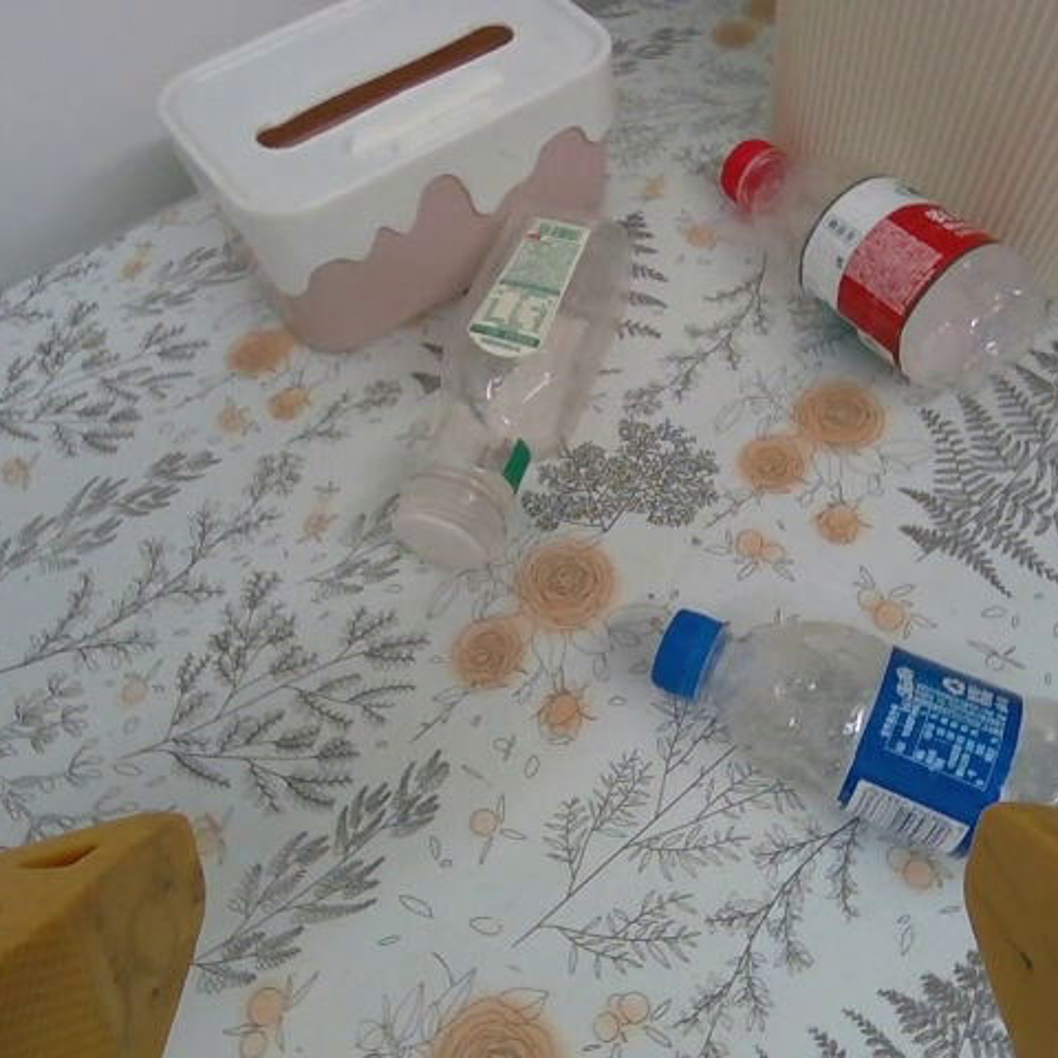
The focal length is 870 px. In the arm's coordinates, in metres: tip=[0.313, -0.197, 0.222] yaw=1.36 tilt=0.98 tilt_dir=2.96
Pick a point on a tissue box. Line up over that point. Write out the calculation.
Tissue box: at (386, 133)
Where the gripper would land: (617, 982)
Offset right in the image ≈ -0.084 m
Offset up in the image ≈ 0.316 m
Image right, in the arm's axes = (cos(yaw), sin(yaw)) = (cos(1.36), sin(1.36)) = (0.209, 0.978)
Image up, in the arm's axes = (-sin(yaw), cos(yaw)) = (-0.978, 0.209)
Move = offset right · image right + offset up · image up = -0.084 · (0.209, 0.978) + 0.316 · (-0.978, 0.209) = (-0.327, -0.016) m
Goal = tip + move = (0.313, -0.197) + (-0.327, -0.016) = (-0.014, -0.213) m
Length of the move = √((-0.327)² + (-0.016)²) = 0.327 m
Already lined up (within 0.02 m)? 0.327 ≥ 0.02, so no
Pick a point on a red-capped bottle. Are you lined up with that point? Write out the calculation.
Red-capped bottle: at (898, 267)
Where the gripper would land: (617, 982)
Offset right in the image ≈ 0.123 m
Offset up in the image ≈ 0.250 m
Image right, in the arm's axes = (cos(yaw), sin(yaw)) = (cos(1.36), sin(1.36)) = (0.209, 0.978)
Image up, in the arm's axes = (-sin(yaw), cos(yaw)) = (-0.978, 0.209)
Move = offset right · image right + offset up · image up = 0.123 · (0.209, 0.978) + 0.250 · (-0.978, 0.209) = (-0.219, 0.173) m
Goal = tip + move = (0.313, -0.197) + (-0.219, 0.173) = (0.094, -0.024) m
Length of the move = √((-0.219)² + 0.173²) = 0.279 m
Lined up (within 0.02 m)? 0.279 ≥ 0.02, so no
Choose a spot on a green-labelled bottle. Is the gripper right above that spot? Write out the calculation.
Green-labelled bottle: at (508, 364)
Where the gripper would land: (617, 982)
Offset right in the image ≈ -0.033 m
Offset up in the image ≈ 0.214 m
Image right, in the arm's axes = (cos(yaw), sin(yaw)) = (cos(1.36), sin(1.36)) = (0.209, 0.978)
Image up, in the arm's axes = (-sin(yaw), cos(yaw)) = (-0.978, 0.209)
Move = offset right · image right + offset up · image up = -0.033 · (0.209, 0.978) + 0.214 · (-0.978, 0.209) = (-0.216, 0.012) m
Goal = tip + move = (0.313, -0.197) + (-0.216, 0.012) = (0.097, -0.185) m
Length of the move = √((-0.216)² + 0.012²) = 0.216 m
Lined up (within 0.02 m)? 0.216 ≥ 0.02, so no
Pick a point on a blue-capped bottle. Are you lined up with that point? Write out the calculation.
Blue-capped bottle: at (907, 726)
Where the gripper would land: (617, 982)
Offset right in the image ≈ 0.092 m
Offset up in the image ≈ 0.065 m
Image right, in the arm's axes = (cos(yaw), sin(yaw)) = (cos(1.36), sin(1.36)) = (0.209, 0.978)
Image up, in the arm's axes = (-sin(yaw), cos(yaw)) = (-0.978, 0.209)
Move = offset right · image right + offset up · image up = 0.092 · (0.209, 0.978) + 0.065 · (-0.978, 0.209) = (-0.044, 0.104) m
Goal = tip + move = (0.313, -0.197) + (-0.044, 0.104) = (0.269, -0.093) m
Length of the move = √((-0.044)² + 0.104²) = 0.113 m
Lined up (within 0.02 m)? 0.113 ≥ 0.02, so no
